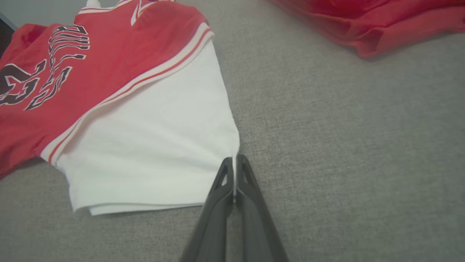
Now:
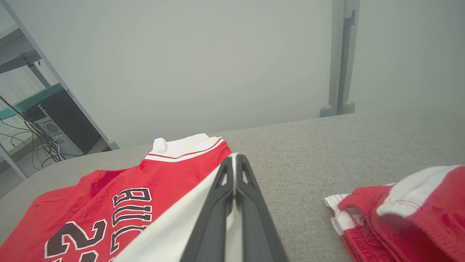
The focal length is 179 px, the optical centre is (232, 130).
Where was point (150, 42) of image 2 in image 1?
out of view
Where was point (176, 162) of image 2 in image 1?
[112, 10]
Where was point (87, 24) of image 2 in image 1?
out of view
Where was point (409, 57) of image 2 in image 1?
out of view
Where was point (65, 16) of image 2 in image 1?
out of view
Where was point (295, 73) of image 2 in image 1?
out of view
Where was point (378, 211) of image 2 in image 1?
out of view
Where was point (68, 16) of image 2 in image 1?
out of view
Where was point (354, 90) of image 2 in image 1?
out of view
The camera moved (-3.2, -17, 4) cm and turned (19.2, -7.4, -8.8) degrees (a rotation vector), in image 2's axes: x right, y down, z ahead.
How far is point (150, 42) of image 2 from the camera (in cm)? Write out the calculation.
In image 1: out of view, so can't triangulate
Estimated depth ≈ 52.0 cm
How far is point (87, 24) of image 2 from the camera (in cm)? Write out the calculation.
In image 1: out of view, so can't triangulate
Estimated depth ≈ 48.5 cm
